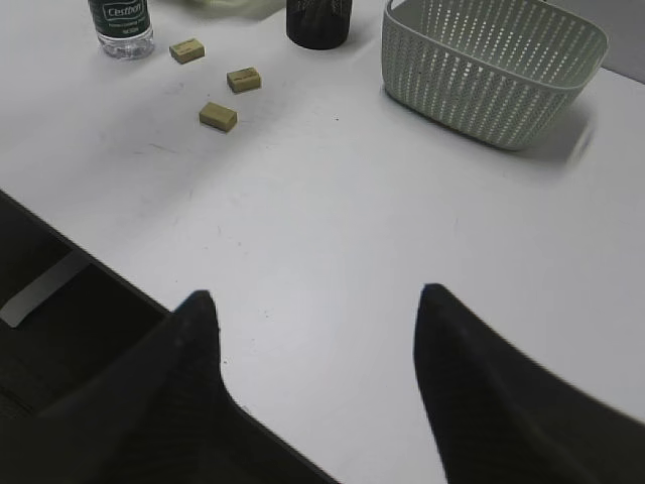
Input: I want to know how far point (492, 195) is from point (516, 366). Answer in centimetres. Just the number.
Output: 41.2
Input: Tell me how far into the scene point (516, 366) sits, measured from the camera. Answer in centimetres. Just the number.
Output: 8.4
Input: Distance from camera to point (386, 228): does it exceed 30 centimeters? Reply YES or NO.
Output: YES
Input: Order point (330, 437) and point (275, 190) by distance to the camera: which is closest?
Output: point (330, 437)
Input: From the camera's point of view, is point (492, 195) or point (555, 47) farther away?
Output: point (555, 47)
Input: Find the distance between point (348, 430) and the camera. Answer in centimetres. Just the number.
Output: 32.9
